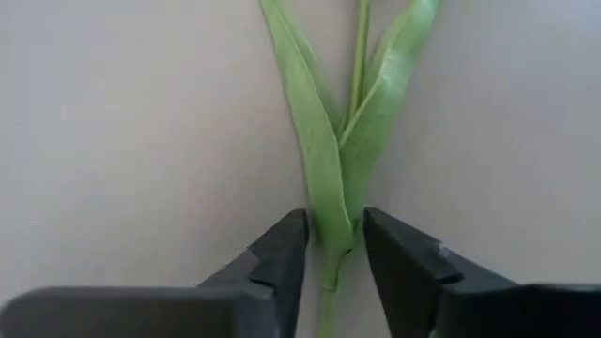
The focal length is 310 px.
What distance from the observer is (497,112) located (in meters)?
0.112

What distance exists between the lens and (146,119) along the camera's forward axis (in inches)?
3.59

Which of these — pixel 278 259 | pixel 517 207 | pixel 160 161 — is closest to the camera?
pixel 278 259

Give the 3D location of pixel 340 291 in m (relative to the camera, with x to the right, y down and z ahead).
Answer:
(0.013, 0.041, 0.103)

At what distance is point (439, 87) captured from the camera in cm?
10.7

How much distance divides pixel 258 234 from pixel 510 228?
0.095m

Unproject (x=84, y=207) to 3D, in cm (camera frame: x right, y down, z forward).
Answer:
(-6.5, 1.1, 8.9)

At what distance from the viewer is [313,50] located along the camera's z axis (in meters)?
0.096

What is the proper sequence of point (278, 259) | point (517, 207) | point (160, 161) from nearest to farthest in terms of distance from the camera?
point (278, 259) → point (160, 161) → point (517, 207)

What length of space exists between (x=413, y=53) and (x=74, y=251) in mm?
123

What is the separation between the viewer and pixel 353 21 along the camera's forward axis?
0.097 meters

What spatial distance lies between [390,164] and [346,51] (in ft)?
0.132

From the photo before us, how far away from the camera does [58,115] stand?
0.087 metres

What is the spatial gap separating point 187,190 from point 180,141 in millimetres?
15

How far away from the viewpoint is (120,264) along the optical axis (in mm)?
92

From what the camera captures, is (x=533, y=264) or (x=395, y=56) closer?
(x=395, y=56)

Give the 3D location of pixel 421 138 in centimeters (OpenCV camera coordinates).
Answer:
(4.2, -1.2, 10.7)

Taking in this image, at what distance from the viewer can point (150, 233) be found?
9.3 cm

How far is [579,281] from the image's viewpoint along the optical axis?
12.2cm
